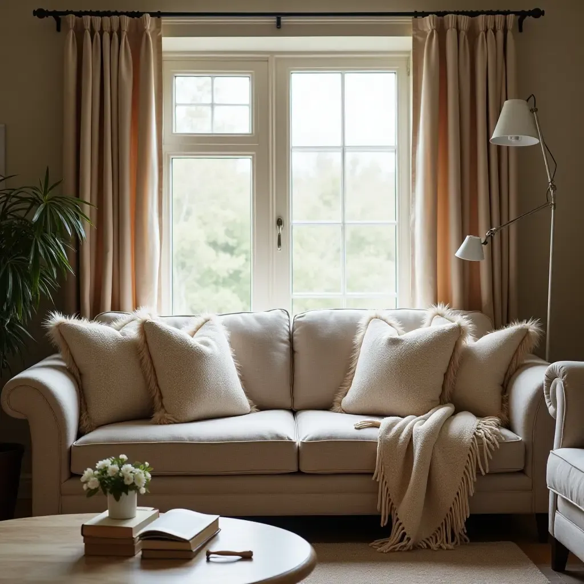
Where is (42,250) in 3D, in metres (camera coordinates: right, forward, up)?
(-1.10, 3.00, 0.18)

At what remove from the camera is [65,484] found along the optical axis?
2.63 metres

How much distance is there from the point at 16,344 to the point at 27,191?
908mm

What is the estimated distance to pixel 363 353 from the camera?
3.14m

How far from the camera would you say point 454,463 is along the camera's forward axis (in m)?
2.61

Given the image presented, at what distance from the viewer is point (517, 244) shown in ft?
11.9

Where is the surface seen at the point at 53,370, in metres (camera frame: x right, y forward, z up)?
(-0.98, 2.80, -0.33)

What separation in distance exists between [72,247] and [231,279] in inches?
34.4

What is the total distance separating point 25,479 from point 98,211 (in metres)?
1.44

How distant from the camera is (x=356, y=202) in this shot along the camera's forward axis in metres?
3.86

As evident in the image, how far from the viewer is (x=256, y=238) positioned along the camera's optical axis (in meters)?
3.83

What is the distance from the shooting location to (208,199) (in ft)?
12.6

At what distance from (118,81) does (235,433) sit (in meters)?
1.99

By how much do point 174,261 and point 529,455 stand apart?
7.04 ft

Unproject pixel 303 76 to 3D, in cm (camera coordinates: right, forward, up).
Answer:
(7, 387, 122)

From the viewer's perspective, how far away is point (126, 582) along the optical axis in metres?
1.54

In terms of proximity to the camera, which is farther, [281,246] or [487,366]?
[281,246]

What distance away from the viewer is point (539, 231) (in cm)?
369

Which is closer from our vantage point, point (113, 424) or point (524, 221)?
point (113, 424)

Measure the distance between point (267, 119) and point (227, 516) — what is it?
218cm
